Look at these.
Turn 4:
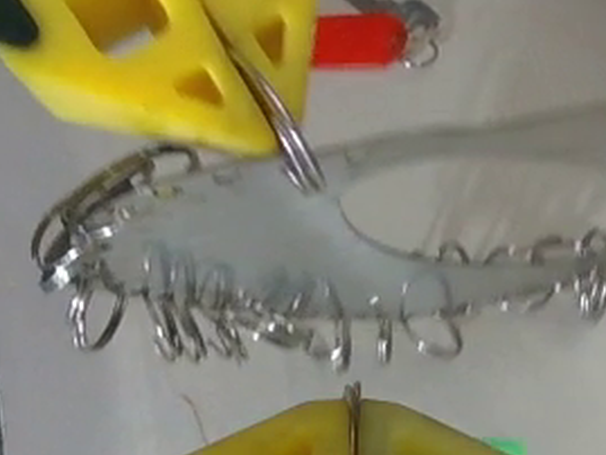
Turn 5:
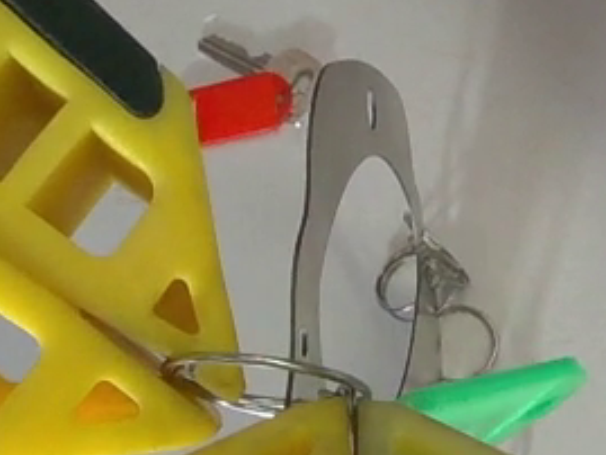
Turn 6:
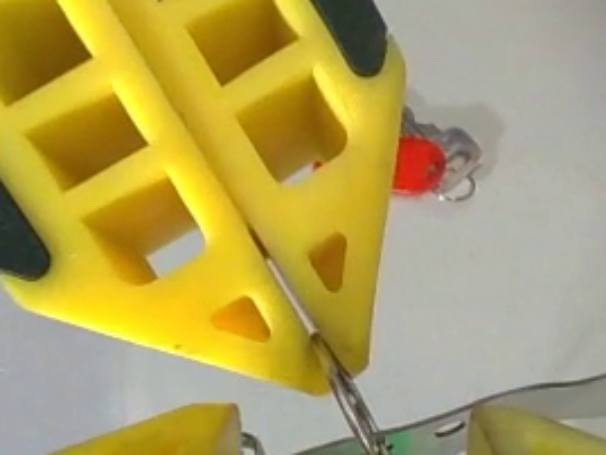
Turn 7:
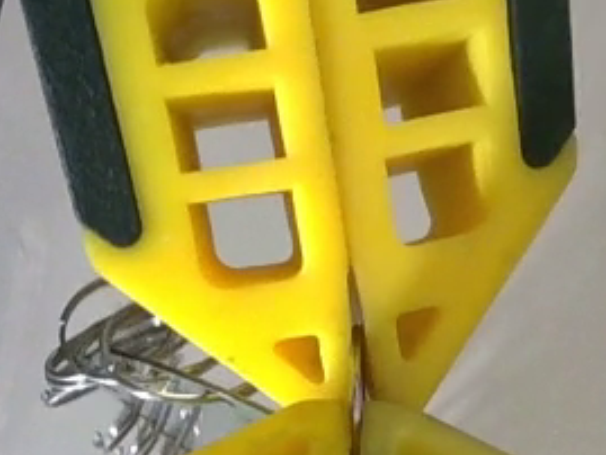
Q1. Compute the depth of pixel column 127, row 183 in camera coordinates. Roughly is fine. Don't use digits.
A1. nine centimetres

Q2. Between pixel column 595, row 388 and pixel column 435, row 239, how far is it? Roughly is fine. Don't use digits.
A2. twenty centimetres

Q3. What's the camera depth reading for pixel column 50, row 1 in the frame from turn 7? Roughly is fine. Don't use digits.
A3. eight centimetres

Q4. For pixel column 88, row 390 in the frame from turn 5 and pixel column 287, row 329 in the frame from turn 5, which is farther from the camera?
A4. pixel column 287, row 329 in the frame from turn 5

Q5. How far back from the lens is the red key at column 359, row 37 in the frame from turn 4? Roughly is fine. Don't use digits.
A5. thirty-two centimetres

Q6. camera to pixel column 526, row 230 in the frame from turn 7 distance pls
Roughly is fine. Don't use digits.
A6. nine centimetres

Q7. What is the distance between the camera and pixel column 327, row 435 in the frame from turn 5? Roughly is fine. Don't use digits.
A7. eight centimetres

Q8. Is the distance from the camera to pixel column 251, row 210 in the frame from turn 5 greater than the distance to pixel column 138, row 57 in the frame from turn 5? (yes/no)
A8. yes

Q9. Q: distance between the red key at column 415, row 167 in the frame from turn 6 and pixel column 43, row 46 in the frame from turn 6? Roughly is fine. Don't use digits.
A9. twenty-two centimetres

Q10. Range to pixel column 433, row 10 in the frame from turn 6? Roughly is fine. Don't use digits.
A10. thirty-five centimetres

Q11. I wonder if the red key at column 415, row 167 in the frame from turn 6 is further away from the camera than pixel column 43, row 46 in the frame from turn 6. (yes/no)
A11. yes

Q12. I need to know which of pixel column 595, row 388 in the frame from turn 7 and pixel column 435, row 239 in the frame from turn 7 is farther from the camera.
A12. pixel column 595, row 388 in the frame from turn 7

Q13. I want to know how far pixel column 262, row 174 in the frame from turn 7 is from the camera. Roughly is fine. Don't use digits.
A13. nine centimetres

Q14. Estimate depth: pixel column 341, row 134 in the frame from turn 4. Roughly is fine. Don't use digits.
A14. thirty-one centimetres

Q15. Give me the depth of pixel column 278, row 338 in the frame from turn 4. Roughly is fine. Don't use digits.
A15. twenty-nine centimetres

